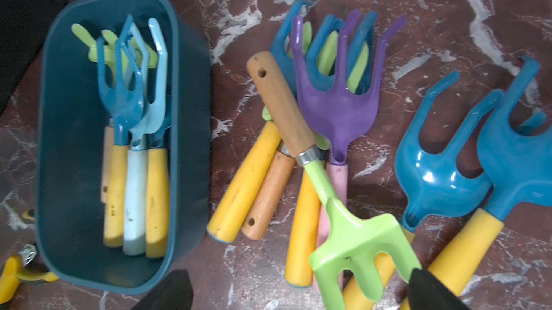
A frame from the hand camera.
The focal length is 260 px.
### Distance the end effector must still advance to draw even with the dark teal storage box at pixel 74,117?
7.4 inches

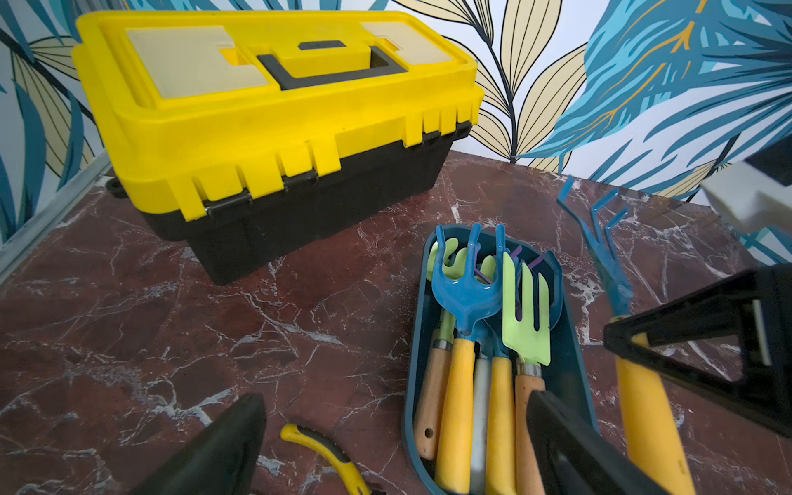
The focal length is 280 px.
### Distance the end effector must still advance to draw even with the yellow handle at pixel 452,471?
1.9 inches

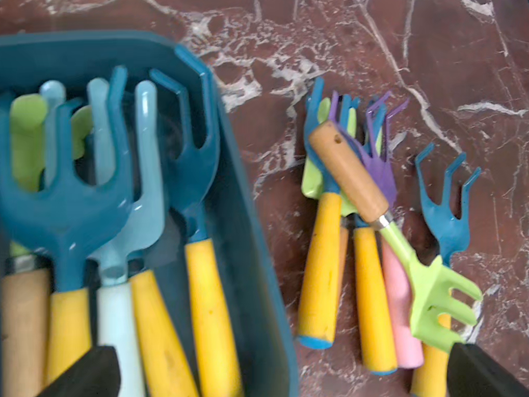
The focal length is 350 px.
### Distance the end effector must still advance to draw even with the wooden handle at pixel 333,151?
6.8 inches

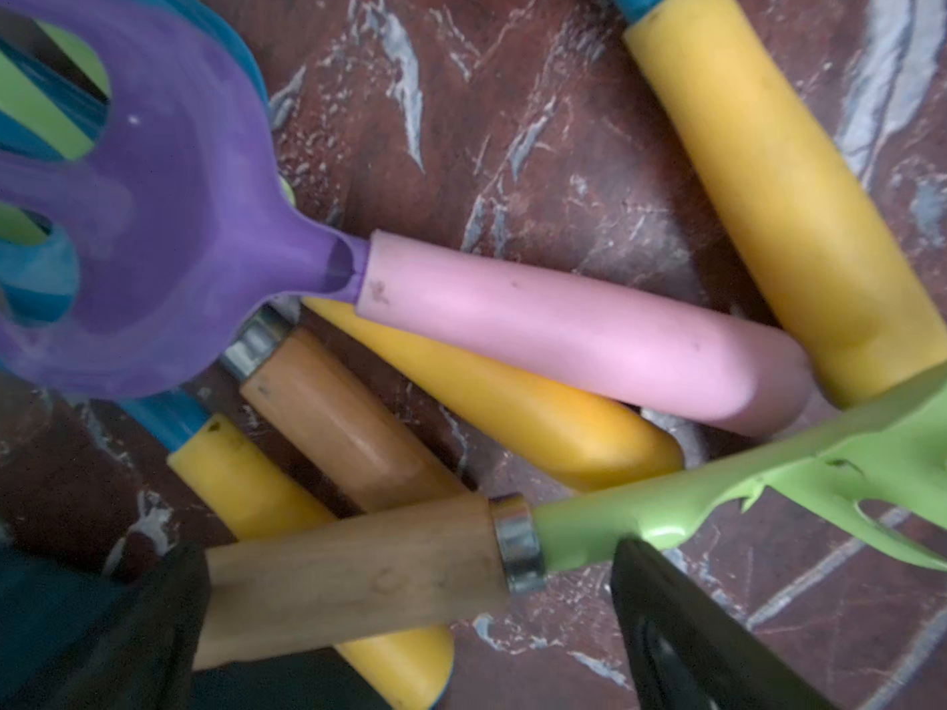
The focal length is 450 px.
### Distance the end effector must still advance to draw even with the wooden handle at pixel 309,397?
1.1 inches

